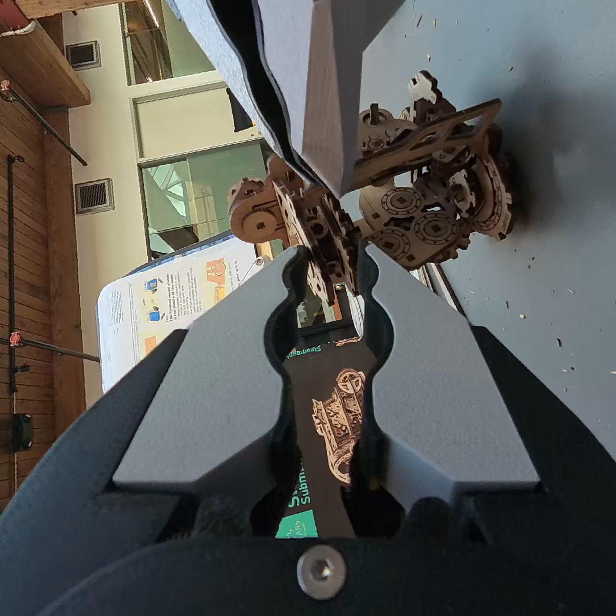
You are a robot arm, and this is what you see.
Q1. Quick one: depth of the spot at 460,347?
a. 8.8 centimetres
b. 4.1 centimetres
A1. a

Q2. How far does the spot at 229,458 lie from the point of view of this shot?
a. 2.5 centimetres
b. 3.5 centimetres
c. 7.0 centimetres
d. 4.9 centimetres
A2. c

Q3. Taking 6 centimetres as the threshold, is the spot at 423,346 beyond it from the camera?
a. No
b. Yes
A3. b

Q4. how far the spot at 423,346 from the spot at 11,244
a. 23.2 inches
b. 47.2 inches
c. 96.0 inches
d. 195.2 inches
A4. d

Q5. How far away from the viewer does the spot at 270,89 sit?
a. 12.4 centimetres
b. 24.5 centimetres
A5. a

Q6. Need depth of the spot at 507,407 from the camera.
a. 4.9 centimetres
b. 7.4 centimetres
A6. b

